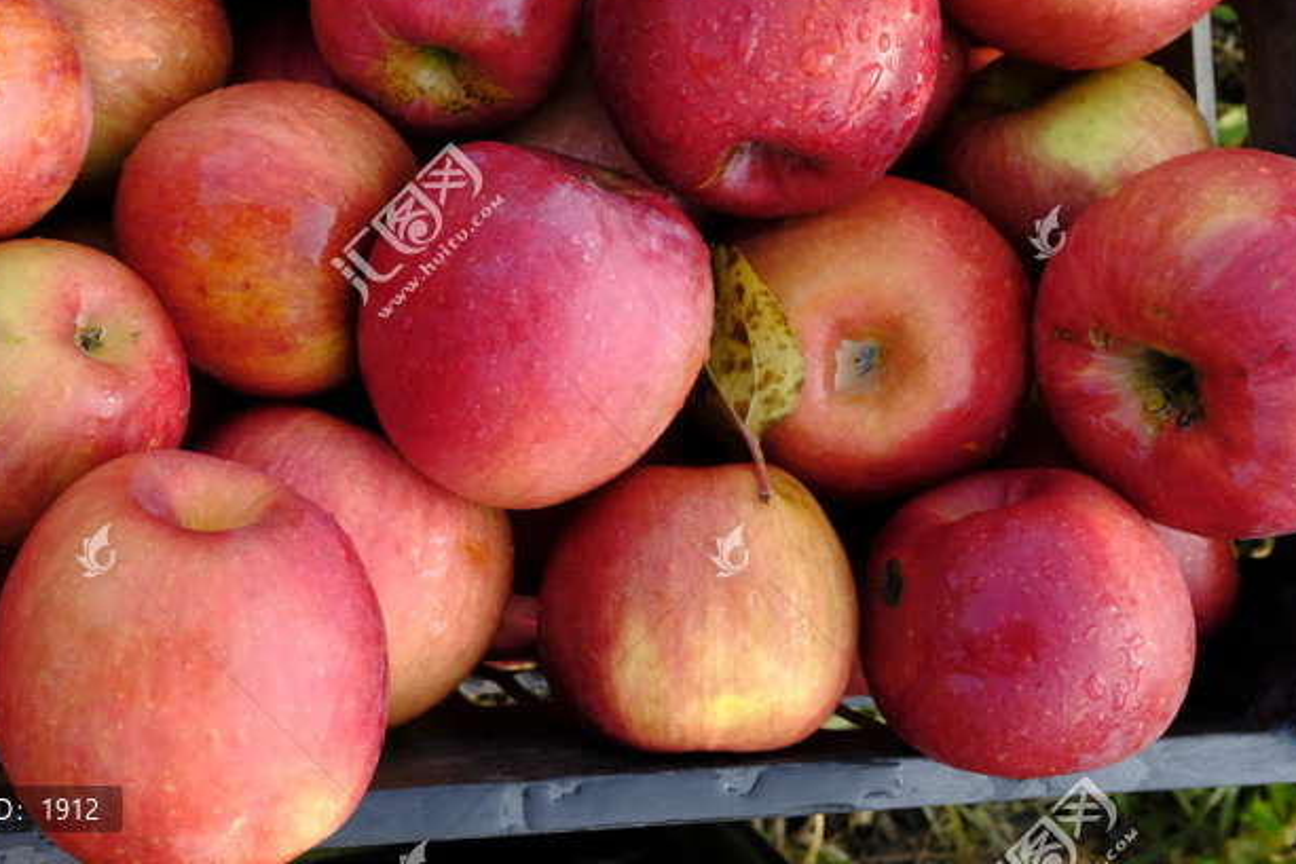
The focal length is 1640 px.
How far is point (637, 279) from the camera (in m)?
0.317
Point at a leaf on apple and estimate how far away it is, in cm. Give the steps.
Pixel: (751, 355)
Opposite edges: (736, 248), (768, 497)
Span in pixels = sqrt((768 - 736)**2 + (497 - 248)**2) = 251 px
True span ~ 5.2 cm
Distance from the camera = focal length * true span / span in pixels = 1640 * 5.2 / 251 = 34.0 cm
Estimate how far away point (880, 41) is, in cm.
32.5
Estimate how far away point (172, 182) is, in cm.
33.6
